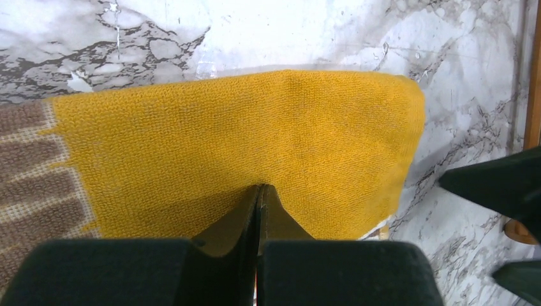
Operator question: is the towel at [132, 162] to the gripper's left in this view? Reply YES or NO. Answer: YES.
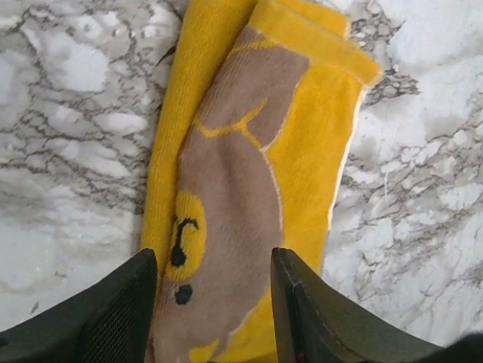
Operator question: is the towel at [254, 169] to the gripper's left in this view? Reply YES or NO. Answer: NO.
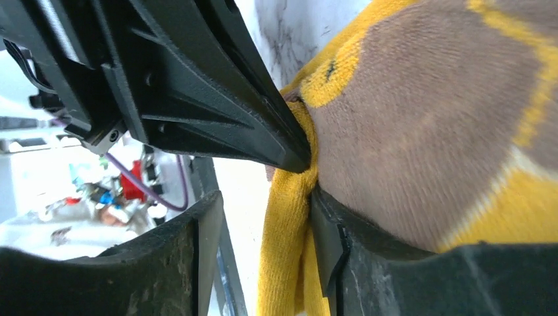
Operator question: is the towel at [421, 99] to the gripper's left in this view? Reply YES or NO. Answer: NO.
